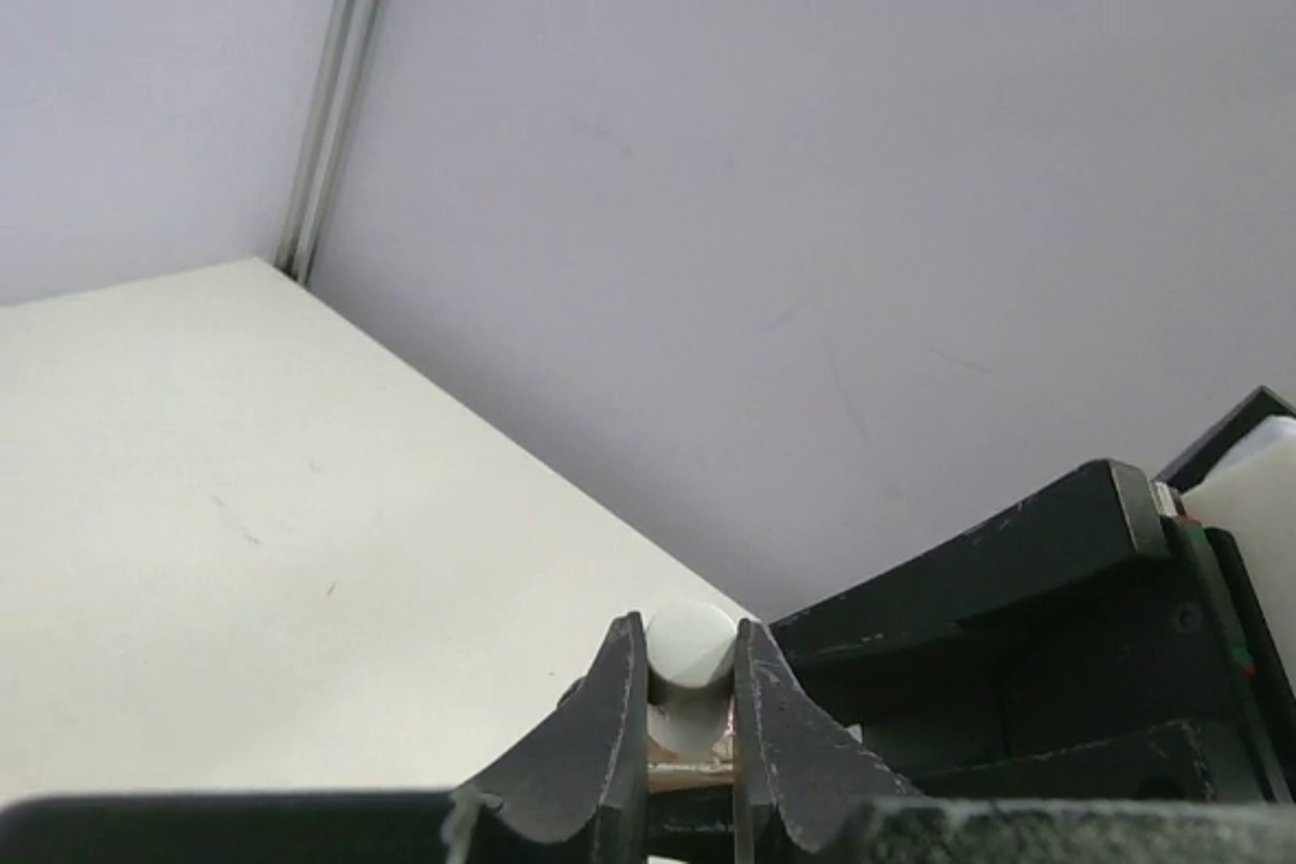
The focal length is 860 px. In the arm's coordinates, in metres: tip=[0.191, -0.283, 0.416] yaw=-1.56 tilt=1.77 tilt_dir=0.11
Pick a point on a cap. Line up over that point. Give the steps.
Cap: pixel (691, 643)
Spot straight below the gripper: below the image
Error right in the image: about -0.005 m
Error up in the image: about -0.010 m, ignoring height (the point only appears above the landing spot because of the viewpoint)
Image right, in the arm's axes = (cos(yaw), sin(yaw)) = (cos(-1.56), sin(-1.56)) = (0.011, -1.000)
Image up, in the arm's axes = (-sin(yaw), cos(yaw)) = (1.000, 0.011)
Move = error right * image right + error up * image up = -0.005 * (0.011, -1.000) + (-0.010) * (1.000, 0.011) = (-0.010, 0.005) m
New position = tip + move = (0.191, -0.283) + (-0.010, 0.005) = (0.181, -0.278) m
Distance to move = sqrt((-0.010)^2 + 0.005^2) = 0.011 m
Lined up to begin with (within 0.02 m)? 0.011 < 0.02, so yes
